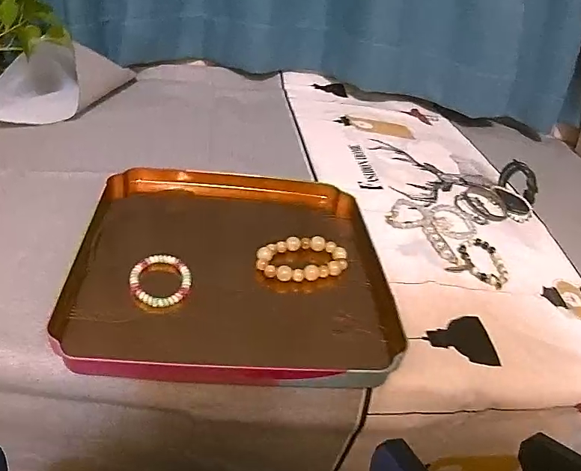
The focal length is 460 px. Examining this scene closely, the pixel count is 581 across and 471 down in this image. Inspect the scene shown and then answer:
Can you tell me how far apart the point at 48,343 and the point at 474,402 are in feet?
1.053

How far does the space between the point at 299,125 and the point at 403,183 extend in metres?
0.194

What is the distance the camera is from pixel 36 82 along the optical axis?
25.07 inches

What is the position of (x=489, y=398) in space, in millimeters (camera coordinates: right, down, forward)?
(161, 118, 322)

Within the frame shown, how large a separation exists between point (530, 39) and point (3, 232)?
938mm

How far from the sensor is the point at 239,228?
1.425 ft

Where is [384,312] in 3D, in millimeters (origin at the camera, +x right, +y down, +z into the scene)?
(75, 58, 357)

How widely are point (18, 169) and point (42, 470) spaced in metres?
0.350

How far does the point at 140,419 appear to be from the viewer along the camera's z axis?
295mm

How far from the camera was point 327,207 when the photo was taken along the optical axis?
0.488 m

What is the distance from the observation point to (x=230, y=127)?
0.635 meters

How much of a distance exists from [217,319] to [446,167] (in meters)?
0.455

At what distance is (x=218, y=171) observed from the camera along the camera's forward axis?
0.521 meters

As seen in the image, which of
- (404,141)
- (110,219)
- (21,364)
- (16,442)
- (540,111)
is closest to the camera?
(21,364)

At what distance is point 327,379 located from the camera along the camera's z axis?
288 mm

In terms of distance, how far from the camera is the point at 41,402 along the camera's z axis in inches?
11.16

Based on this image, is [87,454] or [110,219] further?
[110,219]

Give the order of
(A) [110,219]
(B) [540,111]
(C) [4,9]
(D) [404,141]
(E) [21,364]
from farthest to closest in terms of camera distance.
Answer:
(B) [540,111], (D) [404,141], (C) [4,9], (A) [110,219], (E) [21,364]

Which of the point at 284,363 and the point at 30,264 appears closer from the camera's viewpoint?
the point at 284,363

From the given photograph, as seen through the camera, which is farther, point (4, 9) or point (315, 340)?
point (4, 9)

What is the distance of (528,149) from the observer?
2.737ft

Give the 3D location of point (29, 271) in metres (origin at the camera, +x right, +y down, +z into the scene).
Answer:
(-0.216, 0.026, 0.341)

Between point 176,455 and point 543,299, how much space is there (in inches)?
15.26
